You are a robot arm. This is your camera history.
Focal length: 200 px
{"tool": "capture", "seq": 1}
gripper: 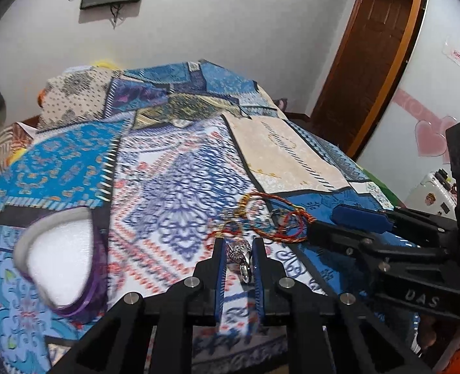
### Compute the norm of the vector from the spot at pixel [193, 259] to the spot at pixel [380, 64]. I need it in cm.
192.5

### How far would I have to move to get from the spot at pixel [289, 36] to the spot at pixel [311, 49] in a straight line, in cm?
31.3

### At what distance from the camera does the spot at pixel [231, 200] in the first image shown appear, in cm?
17.6

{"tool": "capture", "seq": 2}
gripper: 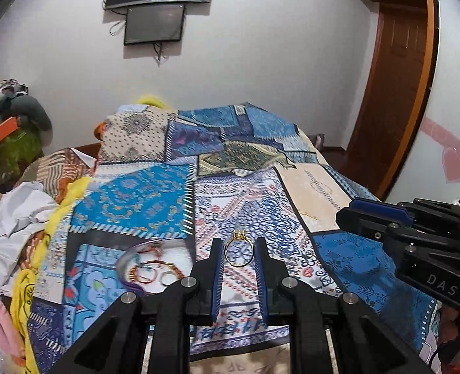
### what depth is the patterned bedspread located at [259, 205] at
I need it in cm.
29.6

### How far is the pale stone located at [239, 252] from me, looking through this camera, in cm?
22.6

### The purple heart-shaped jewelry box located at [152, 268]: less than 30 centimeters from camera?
Yes.

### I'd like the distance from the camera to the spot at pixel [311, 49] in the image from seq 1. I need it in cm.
149.7

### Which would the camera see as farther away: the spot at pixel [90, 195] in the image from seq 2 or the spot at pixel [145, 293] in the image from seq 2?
spot at pixel [90, 195] in the image from seq 2

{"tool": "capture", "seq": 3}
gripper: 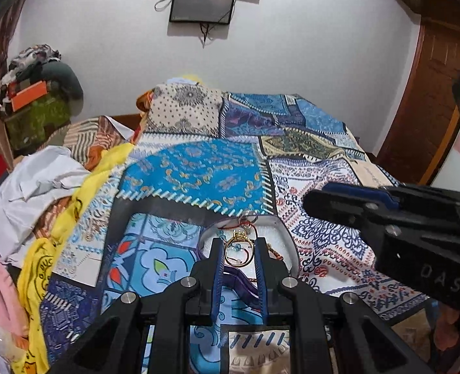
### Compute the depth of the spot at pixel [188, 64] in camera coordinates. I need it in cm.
119.4

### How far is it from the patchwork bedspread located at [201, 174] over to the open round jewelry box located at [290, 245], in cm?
17.2

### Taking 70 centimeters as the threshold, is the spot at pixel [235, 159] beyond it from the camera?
No.

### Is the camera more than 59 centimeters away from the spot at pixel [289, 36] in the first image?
Yes.

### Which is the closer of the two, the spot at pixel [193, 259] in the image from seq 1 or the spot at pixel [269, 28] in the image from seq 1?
spot at pixel [193, 259] in the image from seq 1

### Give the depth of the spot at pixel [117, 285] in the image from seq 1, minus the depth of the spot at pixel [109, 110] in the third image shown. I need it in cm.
-116.7

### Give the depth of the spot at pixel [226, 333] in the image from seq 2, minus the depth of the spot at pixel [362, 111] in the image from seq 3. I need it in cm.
-143.2

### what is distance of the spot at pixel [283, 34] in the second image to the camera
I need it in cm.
120.5

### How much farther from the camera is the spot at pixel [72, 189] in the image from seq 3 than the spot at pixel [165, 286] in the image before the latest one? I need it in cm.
24.8

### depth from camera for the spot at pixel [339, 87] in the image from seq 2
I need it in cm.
161.9

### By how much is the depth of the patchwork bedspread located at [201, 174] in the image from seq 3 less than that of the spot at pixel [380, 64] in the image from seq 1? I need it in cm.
76.3

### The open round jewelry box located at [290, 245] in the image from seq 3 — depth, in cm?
19.1

